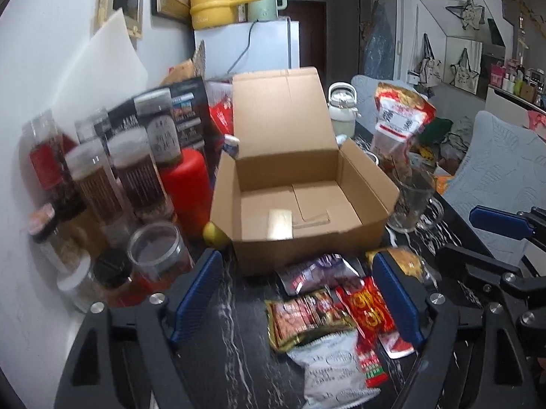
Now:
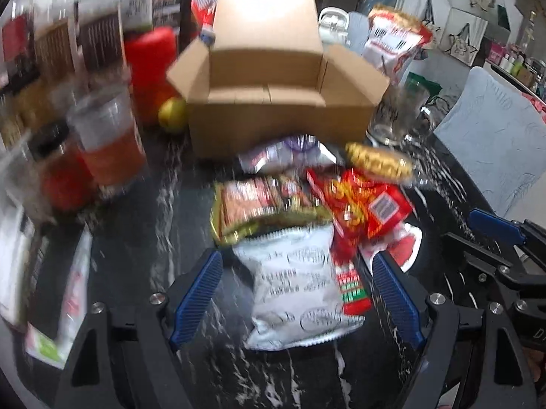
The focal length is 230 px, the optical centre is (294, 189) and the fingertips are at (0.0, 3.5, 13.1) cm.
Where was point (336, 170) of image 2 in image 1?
[359, 280]
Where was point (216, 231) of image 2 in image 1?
[274, 343]
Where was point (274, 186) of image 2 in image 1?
[312, 305]
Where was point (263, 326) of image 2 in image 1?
[312, 400]
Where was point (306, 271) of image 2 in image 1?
[339, 368]
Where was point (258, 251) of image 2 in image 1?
[306, 355]
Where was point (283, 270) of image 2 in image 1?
[323, 368]
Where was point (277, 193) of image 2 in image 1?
[315, 310]
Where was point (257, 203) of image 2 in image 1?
[302, 321]
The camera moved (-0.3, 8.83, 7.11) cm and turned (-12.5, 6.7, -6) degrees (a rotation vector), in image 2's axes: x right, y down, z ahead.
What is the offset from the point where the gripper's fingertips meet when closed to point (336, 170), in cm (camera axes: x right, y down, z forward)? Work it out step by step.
In image 1: (359, 280)
Lens distortion: too large to triangulate
Depth: about 25.9 cm
Right of the camera = (x - centre x) * depth / focal length = (336 - 294) * 25.9 / 230 = 4.7 cm
Down from the camera = (y - centre y) * depth / focal length = (170 - 189) * 25.9 / 230 = -2.1 cm
Offset = (right, down, depth) - fingertips = (4.7, -2.1, 25.9) - (0.0, 3.5, 13.1) = (4.7, -5.6, 12.8) cm
Would closing now pinch that exact spot? no
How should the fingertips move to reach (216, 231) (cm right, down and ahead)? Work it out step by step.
In image 1: (274, 343)
Lens distortion: too large to triangulate
Depth: about 18.1 cm
Right of the camera: about -6.5 cm
Down from the camera: about 3.5 cm
Offset = (right, down, depth) - fingertips = (-6.5, 3.5, 18.1) - (0.0, 3.5, 13.1) = (-6.5, 0.0, 5.0) cm
Would closing now pinch that exact spot? no
